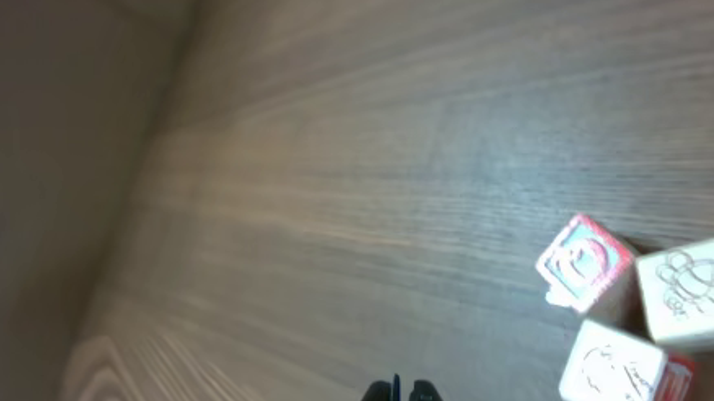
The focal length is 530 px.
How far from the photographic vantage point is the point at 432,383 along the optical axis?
0.881 feet

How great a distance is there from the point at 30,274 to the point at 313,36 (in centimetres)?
55.1

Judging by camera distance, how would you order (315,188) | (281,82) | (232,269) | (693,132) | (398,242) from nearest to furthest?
1. (693,132)
2. (398,242)
3. (315,188)
4. (232,269)
5. (281,82)

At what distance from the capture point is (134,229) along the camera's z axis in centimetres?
72.7

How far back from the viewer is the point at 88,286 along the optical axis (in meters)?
0.799

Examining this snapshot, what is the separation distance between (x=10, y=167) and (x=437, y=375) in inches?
27.87

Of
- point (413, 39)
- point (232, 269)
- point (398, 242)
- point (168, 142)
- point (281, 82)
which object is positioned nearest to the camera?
point (398, 242)

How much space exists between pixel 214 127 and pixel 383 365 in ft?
1.315

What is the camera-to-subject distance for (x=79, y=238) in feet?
2.592

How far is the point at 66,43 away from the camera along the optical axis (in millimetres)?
774

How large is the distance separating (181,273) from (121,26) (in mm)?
445

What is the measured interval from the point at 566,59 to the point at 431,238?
12.1cm

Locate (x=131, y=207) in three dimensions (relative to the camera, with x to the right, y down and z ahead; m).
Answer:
(-0.314, 0.011, 0.769)

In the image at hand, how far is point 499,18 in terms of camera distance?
0.313 metres

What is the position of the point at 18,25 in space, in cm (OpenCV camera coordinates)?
(-44.9, -23.4, 74.6)

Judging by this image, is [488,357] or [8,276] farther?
[8,276]

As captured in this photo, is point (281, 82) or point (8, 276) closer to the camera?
point (281, 82)

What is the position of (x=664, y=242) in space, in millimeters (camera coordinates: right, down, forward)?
(123, 17, 201)

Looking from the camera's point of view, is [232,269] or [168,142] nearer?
[232,269]

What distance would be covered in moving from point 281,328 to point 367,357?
10.0 cm

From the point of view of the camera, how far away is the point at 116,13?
803 mm

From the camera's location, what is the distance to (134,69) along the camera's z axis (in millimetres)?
819

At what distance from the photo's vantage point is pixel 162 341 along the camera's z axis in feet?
1.789
